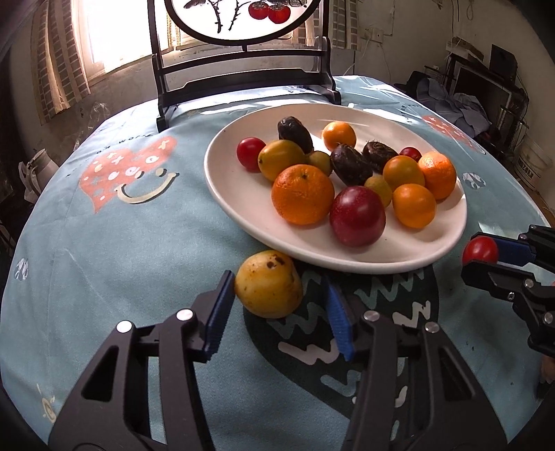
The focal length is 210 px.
Along the optical axis, what's the offset from the surface at (324, 395) to the surface at (167, 308)?
Answer:
approximately 3.2 cm
Guess how far the surface at (139, 192) is from the lens.
Answer:
approximately 19.1 cm
Check if the surface at (375, 216) is closer to camera than the surface at (218, 218).
Answer:
yes
